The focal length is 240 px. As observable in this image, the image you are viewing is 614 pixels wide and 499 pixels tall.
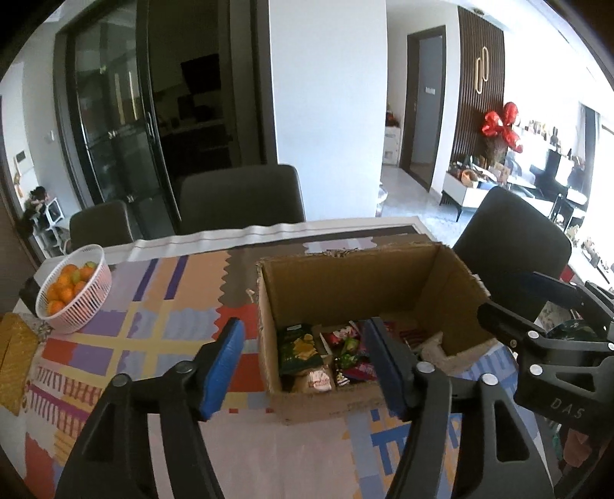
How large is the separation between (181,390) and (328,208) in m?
1.400

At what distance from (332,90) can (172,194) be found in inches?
45.52

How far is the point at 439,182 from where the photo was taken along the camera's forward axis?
7.195 feet

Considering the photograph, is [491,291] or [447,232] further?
[447,232]

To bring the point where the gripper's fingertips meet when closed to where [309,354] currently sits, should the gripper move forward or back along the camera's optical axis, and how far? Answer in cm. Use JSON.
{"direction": "forward", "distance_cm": 13.2}

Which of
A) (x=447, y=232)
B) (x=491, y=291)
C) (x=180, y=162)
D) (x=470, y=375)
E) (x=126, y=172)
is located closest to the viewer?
(x=470, y=375)

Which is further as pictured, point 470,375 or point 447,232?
point 447,232

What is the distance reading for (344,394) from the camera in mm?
150

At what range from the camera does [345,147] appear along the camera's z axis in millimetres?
1161

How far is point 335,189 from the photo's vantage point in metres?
1.322

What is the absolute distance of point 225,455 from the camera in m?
0.204

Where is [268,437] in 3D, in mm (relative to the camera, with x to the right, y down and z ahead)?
(-44, 215, 226)

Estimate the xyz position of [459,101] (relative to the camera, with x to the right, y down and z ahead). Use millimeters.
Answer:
(1474, -1515, 1486)

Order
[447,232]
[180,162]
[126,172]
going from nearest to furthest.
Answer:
1. [126,172]
2. [447,232]
3. [180,162]

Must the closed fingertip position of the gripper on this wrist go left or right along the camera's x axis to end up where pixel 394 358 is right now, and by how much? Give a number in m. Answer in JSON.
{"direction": "right", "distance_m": 0.035}

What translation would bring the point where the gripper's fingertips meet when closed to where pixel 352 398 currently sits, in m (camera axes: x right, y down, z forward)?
(0.039, 0.076, 0.034)

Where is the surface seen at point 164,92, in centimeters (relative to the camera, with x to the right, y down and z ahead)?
(-193.8, -233.0, 220.3)

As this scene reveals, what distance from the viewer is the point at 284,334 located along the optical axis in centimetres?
31.1

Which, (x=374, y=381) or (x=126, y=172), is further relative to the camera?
(x=126, y=172)

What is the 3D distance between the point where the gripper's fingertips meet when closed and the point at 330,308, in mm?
188

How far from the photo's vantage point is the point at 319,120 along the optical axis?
105.3 centimetres

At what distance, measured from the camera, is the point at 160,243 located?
0.544 m

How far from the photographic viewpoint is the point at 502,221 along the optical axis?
53.2cm

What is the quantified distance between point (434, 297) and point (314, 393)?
0.760 ft

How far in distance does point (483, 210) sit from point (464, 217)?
5.849 ft

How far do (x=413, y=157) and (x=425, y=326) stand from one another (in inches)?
136.86

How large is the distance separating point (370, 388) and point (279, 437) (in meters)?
0.162
